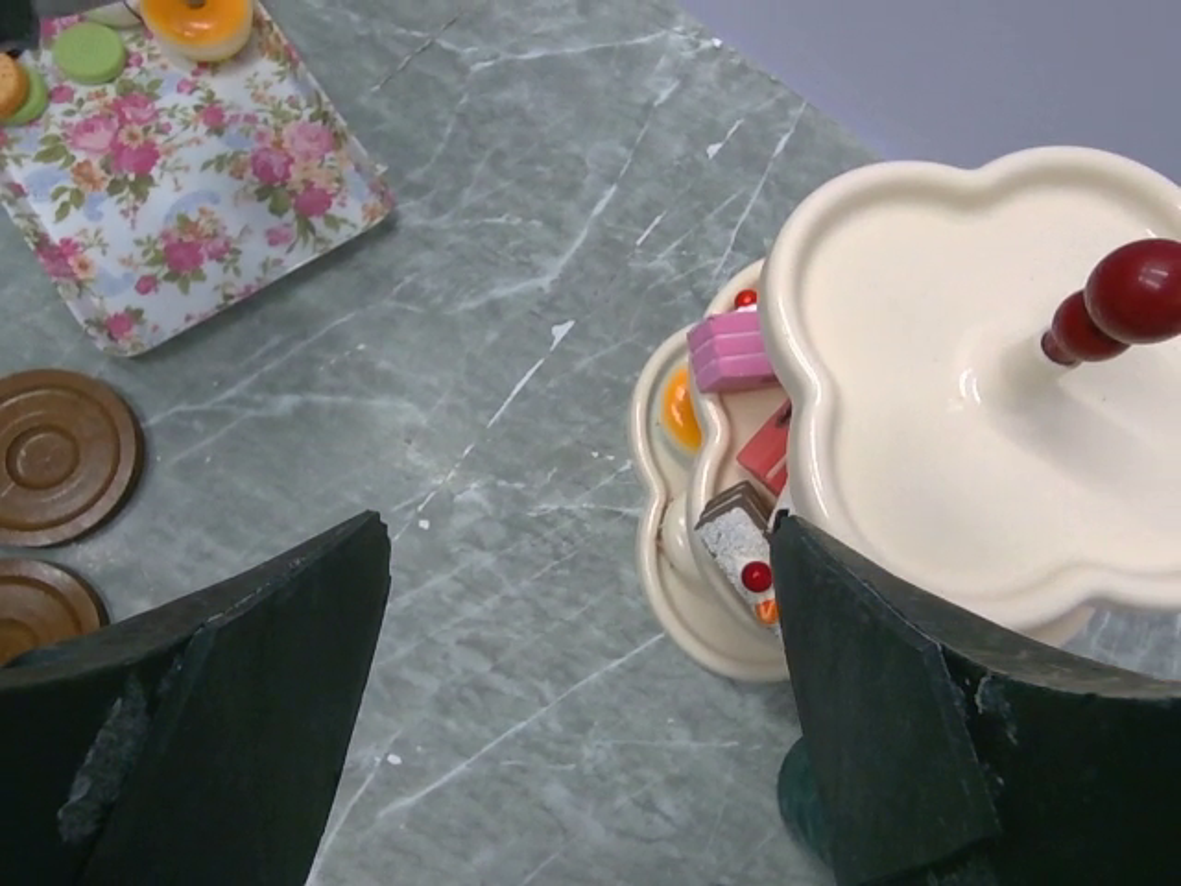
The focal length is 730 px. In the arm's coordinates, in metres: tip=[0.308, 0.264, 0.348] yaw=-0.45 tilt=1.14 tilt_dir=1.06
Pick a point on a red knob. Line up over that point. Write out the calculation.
Red knob: at (1130, 303)
Spot straight below the gripper: (534, 601)
Gap right in the image ~ 0.156 m
Gap up in the image ~ 0.069 m
Image right, in the arm's axes = (cos(yaw), sin(yaw)) = (cos(-0.45), sin(-0.45)) = (0.900, -0.435)
Image up, in the arm's axes = (-sin(yaw), cos(yaw)) = (0.435, 0.900)
Move = gap right * image right + gap up * image up = 0.156 * (0.900, -0.435) + 0.069 * (0.435, 0.900) = (0.170, -0.006) m
Goal = tip + move = (0.308, 0.264) + (0.170, -0.006) = (0.478, 0.258) m
Distance to move = sqrt(0.170**2 + (-0.006)**2) = 0.170 m
Already lined up (within 0.02 m)? 0.170 >= 0.02, so no
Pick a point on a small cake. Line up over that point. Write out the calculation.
Small cake: at (727, 355)
Spot straight below the gripper: (534, 601)
Gap right in the image ~ 0.083 m
Gap up in the image ~ 0.108 m
Image right, in the arm's axes = (cos(yaw), sin(yaw)) = (cos(-0.45), sin(-0.45)) = (0.900, -0.435)
Image up, in the arm's axes = (-sin(yaw), cos(yaw)) = (0.435, 0.900)
Move = gap right * image right + gap up * image up = 0.083 * (0.900, -0.435) + 0.108 * (0.435, 0.900) = (0.122, 0.061) m
Goal = tip + move = (0.308, 0.264) + (0.122, 0.061) = (0.430, 0.325) m
Distance to move = sqrt(0.122**2 + 0.061**2) = 0.136 m
Already lined up (within 0.02 m)? 0.136 >= 0.02, so no
